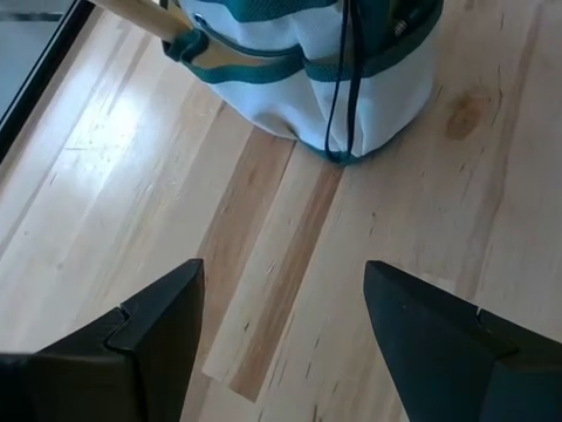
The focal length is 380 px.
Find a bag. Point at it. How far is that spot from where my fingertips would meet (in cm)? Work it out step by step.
Where the fingertips would meet: at (282, 280), depth ≈ 11.0 cm
Bag: at (319, 65), depth ≈ 18.8 cm
Forward = object depth − fingertip depth = 18.8 − 11.0 = 7.8 cm
Right of the fingertips ≈ 2.6 cm
Down from the fingertips ≈ -9.3 cm
Distance = √(forward² + right² + down²) = √(7.8² + 2.6² + (-9.3)²) = 12.4 cm
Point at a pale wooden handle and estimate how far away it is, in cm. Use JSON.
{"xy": [142, 18], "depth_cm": 22.0}
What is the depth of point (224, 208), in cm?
30.9
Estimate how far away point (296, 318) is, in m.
0.253
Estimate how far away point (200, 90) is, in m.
0.371
